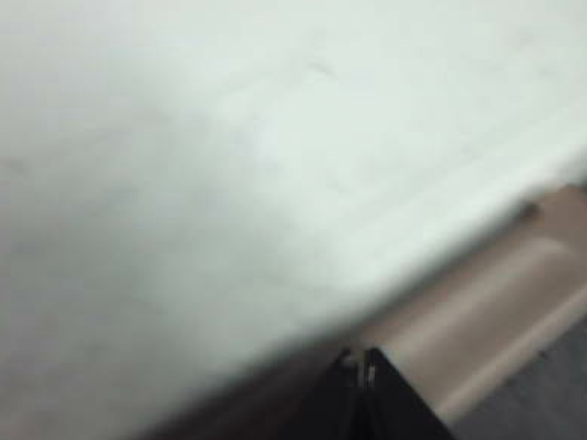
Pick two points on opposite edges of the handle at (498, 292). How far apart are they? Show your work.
Actual span ≈ 2.4 cm
Edges: (472, 259), (543, 348)
Span in pixels = sqrt((543 - 472)^2 + (348 - 259)^2) = 114 px
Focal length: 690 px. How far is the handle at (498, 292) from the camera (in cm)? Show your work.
Distance = focal length * actual span / span in pixels = 690 * 2.4 / 114 = 14.5 cm
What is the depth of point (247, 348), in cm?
11.6
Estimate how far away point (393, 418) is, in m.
0.092
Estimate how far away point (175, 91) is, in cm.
14.1
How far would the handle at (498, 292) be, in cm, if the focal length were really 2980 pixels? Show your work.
Distance = focal length * actual span / span in pixels = 2980 * 2.4 / 114 = 62.7 cm
